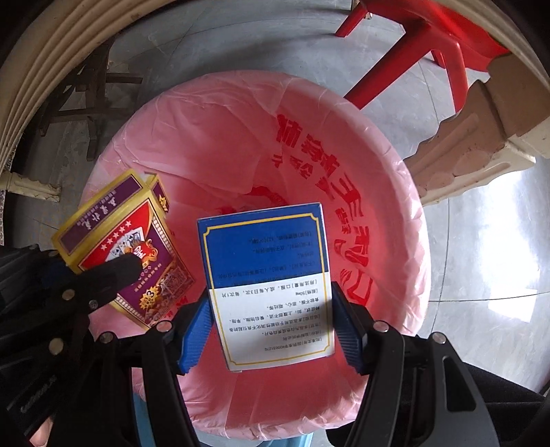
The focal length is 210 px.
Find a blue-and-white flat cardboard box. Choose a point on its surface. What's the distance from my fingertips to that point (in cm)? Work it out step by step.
Where the fingertips would meet: at (274, 290), depth ~ 12.9 cm
Blue-and-white flat cardboard box: at (268, 281), depth ~ 9.8 cm
Ahead = object depth - fingertip depth = 9.8 - 12.9 = -3.1 cm
Right of the fingertips ~ -0.3 cm
Down from the fingertips ~ -1.3 cm
Distance = sqrt(ahead**2 + right**2 + down**2) = sqrt((-3.1)**2 + (-0.3)**2 + (-1.3)**2) = 3.4 cm
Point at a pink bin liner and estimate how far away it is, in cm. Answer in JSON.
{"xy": [213, 144], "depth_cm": 18.0}
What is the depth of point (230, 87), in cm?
11.7
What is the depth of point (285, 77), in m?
0.103
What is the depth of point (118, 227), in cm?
8.7
